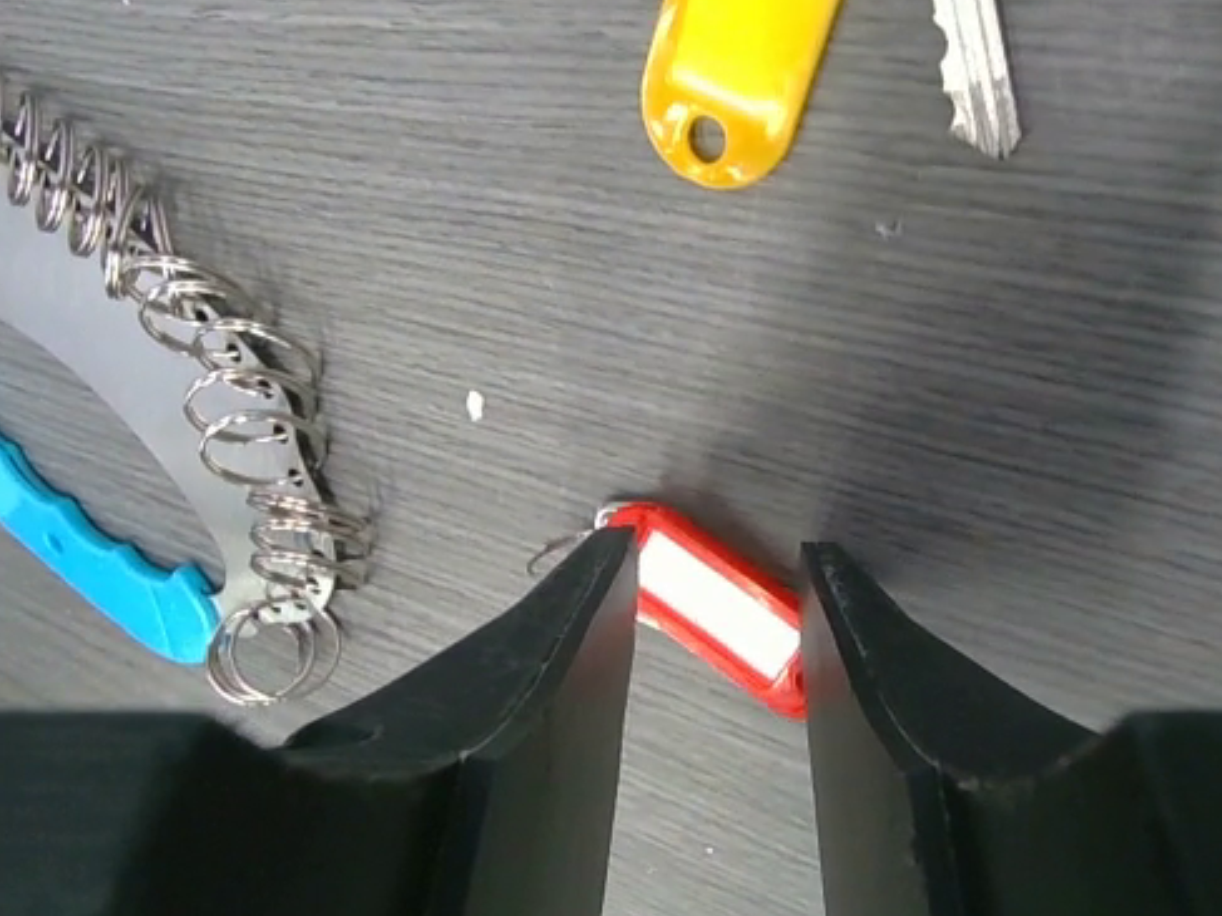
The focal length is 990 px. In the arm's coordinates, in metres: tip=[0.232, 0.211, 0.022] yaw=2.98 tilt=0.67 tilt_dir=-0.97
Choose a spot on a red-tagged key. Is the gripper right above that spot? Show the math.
Red-tagged key: at (718, 613)
Spot straight below the gripper: (730, 543)
Offset right in the image ≈ -0.001 m
Offset up in the image ≈ -0.012 m
Image right, in the arm's axes = (cos(yaw), sin(yaw)) = (cos(2.98), sin(2.98)) = (-0.987, 0.161)
Image up, in the arm's axes = (-sin(yaw), cos(yaw)) = (-0.161, -0.987)
Move = offset right × image right + offset up × image up = -0.001 × (-0.987, 0.161) + (-0.012) × (-0.161, -0.987) = (0.003, 0.012) m
Target = tip + move = (0.232, 0.211) + (0.003, 0.012) = (0.235, 0.223) m
Distance to move = √(0.003² + 0.012²) = 0.012 m
Lined up (within 0.02 m)? 0.012 < 0.02, so yes
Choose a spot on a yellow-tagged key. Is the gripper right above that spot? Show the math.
Yellow-tagged key: at (746, 3)
Spot straight below the gripper: (730, 543)
Offset right in the image ≈ 0.004 m
Offset up in the image ≈ 0.078 m
Image right, in the arm's axes = (cos(yaw), sin(yaw)) = (cos(2.98), sin(2.98)) = (-0.987, 0.161)
Image up, in the arm's axes = (-sin(yaw), cos(yaw)) = (-0.161, -0.987)
Move = offset right × image right + offset up × image up = 0.004 × (-0.987, 0.161) + 0.078 × (-0.161, -0.987) = (-0.017, -0.076) m
Target = tip + move = (0.232, 0.211) + (-0.017, -0.076) = (0.215, 0.135) m
Distance to move = √((-0.017)² + (-0.076)²) = 0.078 m
Lined up (within 0.02 m)? 0.078 ≥ 0.02, so no
